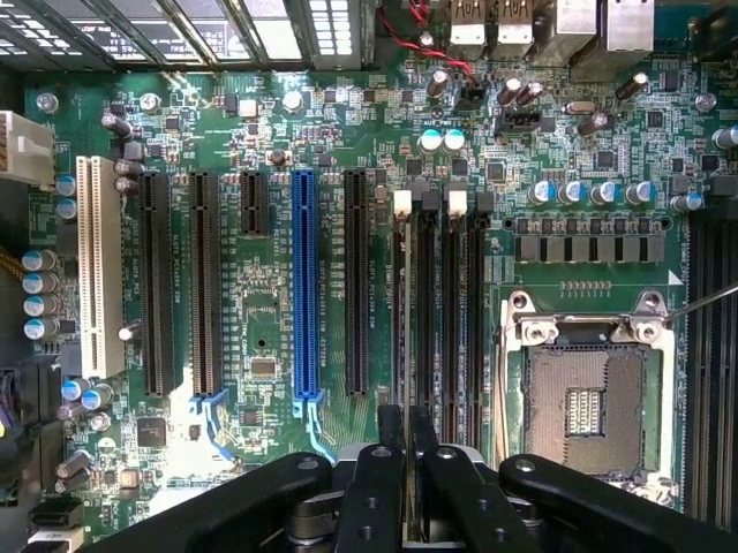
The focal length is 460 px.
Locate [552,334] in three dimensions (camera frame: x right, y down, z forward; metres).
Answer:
(0.076, 0.022, 0.187)

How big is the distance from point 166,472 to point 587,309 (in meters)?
0.191

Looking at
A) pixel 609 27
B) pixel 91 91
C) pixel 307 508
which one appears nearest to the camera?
pixel 307 508

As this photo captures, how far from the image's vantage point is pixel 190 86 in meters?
0.185

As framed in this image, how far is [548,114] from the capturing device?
7.35 inches

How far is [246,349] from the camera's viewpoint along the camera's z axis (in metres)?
0.190

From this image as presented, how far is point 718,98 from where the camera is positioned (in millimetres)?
187

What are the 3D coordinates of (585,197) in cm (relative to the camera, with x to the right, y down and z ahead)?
(9.0, -3.5, 18.8)

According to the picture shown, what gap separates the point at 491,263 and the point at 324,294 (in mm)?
71

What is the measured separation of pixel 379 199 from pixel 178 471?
143 mm

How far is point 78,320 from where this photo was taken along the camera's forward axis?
18.8cm

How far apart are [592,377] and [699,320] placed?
0.051 meters

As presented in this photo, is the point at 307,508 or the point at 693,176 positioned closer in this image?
the point at 307,508

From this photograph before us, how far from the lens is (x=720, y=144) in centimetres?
18.7

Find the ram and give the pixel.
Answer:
(406, 330)

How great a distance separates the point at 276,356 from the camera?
0.624ft

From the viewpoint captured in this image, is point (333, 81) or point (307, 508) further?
point (333, 81)

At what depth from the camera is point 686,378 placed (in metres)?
0.191
